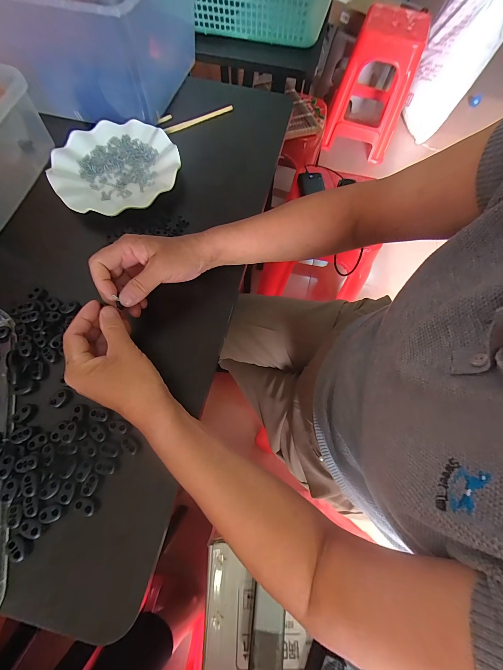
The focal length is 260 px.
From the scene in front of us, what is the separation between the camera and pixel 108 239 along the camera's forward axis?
36.3cm

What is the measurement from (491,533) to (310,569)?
0.452 ft

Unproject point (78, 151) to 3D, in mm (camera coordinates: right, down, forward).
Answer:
(-273, -291, 405)

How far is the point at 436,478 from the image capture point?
17.3 centimetres

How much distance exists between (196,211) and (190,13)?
439 millimetres

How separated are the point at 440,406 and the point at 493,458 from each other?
1.69 inches

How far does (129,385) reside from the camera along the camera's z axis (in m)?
0.229

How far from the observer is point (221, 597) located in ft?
1.573

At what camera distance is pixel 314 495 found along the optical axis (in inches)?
15.75

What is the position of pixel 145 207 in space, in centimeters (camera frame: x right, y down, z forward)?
(-14.9, -18.0, 36.2)

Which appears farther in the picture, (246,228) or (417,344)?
(246,228)

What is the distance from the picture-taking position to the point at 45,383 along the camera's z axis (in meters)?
0.299

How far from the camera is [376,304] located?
0.458 m

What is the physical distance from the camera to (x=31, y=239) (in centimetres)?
36.4

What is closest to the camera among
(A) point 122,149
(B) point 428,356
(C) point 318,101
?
(B) point 428,356

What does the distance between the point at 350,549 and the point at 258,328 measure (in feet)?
1.028

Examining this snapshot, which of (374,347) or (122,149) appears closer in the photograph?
(374,347)

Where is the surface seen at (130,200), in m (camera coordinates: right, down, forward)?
(-0.181, -0.202, 0.384)

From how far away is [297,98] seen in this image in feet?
3.286

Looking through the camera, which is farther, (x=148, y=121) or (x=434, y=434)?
(x=148, y=121)

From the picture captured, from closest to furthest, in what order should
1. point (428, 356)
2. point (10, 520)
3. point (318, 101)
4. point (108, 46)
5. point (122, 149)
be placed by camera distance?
point (428, 356) < point (10, 520) < point (108, 46) < point (122, 149) < point (318, 101)

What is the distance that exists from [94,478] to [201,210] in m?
0.425

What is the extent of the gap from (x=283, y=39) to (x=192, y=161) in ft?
1.318
